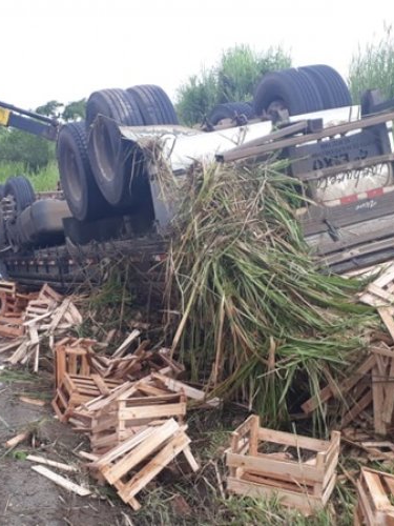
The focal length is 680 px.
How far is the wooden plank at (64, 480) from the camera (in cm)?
414.1
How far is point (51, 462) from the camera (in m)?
4.402
